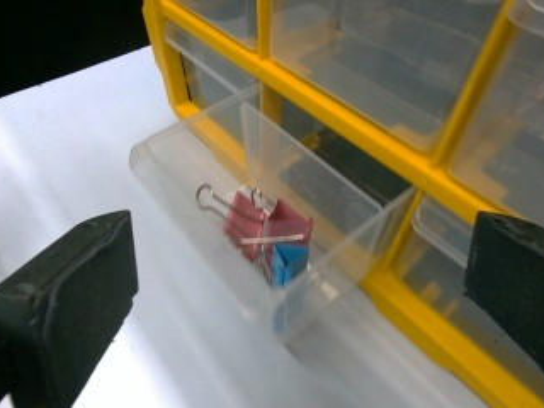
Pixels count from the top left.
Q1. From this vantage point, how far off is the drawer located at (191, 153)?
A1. From where the picture was taken, the drawer located at (191, 153) is about 228 mm away.

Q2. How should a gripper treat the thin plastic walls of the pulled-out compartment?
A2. Gently, without squeezing hard

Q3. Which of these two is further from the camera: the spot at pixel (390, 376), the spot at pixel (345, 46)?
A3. Of the spot at pixel (390, 376) and the spot at pixel (345, 46), the one farther from the camera is the spot at pixel (390, 376).

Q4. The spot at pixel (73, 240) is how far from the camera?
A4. From the lens, the spot at pixel (73, 240) is about 72 mm away.

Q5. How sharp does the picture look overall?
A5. Somewhat soft and grainy

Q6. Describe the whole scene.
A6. A yellow-framed cabinet with see-through plastic drawers stands on a pale surface. One drawer is pulled out and holds a few red and blue binder clips with metal handles. Dark gripper fingers show at the left and right edges.

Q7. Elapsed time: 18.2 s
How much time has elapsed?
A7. The elapsed time is 18.2 seconds.

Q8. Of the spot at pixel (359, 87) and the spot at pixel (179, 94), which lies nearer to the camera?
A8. Weighing the spot at pixel (359, 87) against the spot at pixel (179, 94) for camera distance, the nearer is the spot at pixel (359, 87).

